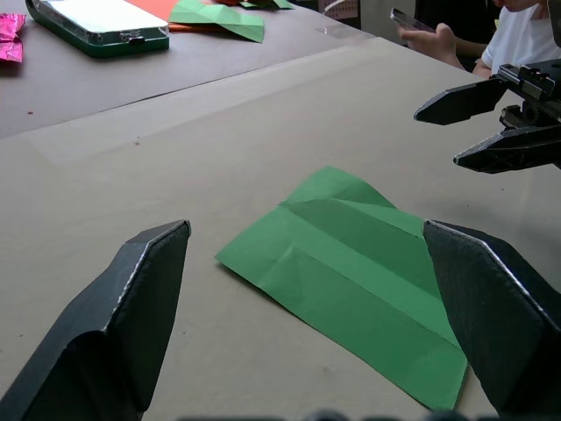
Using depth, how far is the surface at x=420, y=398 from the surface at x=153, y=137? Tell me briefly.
Roughly 28 cm.
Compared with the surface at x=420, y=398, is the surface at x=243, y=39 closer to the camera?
no
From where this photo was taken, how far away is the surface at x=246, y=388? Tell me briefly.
I'd say 16 cm.
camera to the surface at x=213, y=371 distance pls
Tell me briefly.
About 17 cm.
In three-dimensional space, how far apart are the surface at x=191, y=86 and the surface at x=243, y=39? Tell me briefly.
About 19 cm, straight-line.
